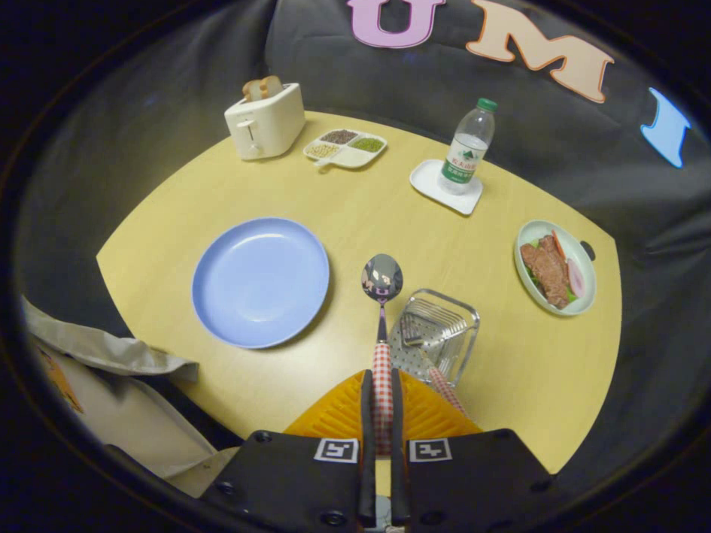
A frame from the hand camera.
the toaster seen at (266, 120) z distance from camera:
38.8 cm
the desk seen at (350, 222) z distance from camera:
40.1 cm
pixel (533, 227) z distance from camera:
36.7 cm
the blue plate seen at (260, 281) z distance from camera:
34.2 cm
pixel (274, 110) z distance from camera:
37.6 cm
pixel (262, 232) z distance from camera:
37.3 cm
